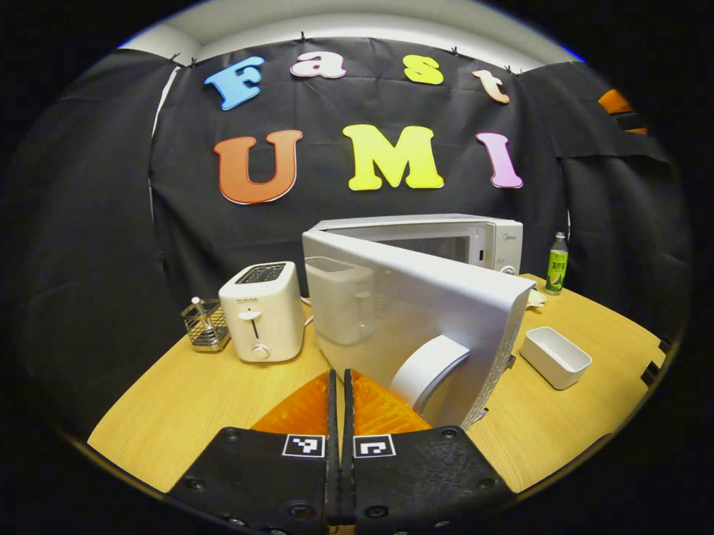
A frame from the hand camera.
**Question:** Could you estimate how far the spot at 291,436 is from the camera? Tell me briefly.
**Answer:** Seen from the camera, the spot at 291,436 lies at a depth of 63 mm.

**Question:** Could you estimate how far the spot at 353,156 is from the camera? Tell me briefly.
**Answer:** Seen from the camera, the spot at 353,156 lies at a depth of 720 mm.

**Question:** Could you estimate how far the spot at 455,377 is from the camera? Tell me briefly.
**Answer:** Seen from the camera, the spot at 455,377 lies at a depth of 116 mm.

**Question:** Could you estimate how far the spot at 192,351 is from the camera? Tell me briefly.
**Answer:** Seen from the camera, the spot at 192,351 lies at a depth of 370 mm.

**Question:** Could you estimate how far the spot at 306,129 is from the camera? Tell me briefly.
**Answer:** Seen from the camera, the spot at 306,129 lies at a depth of 666 mm.

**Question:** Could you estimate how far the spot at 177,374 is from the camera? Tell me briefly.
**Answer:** Seen from the camera, the spot at 177,374 lies at a depth of 289 mm.

